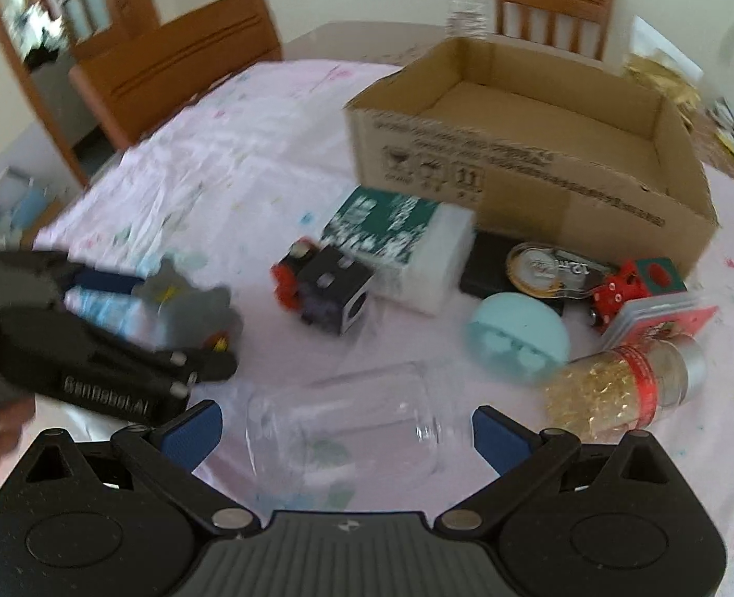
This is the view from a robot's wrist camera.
Question: How far does the point at (x=522, y=190) lie from the point of view of this shot?
Answer: 218 mm

Question: What distance is the point at (x=418, y=491) from the camera at?
Answer: 168 mm

Question: What's the distance from my viewpoint to the point at (x=514, y=62)?
Answer: 349 mm

Question: Guess how far the point at (x=443, y=410) is from the lens.
Answer: 192 mm

Question: Distance of the point at (x=437, y=558) from camera < 61 mm?
Answer: yes

Question: How far does the camera sit from the point at (x=413, y=131)?
Answer: 225 mm

Question: Is the point at (x=76, y=423) less than 500 mm out from the lens?
Answer: yes

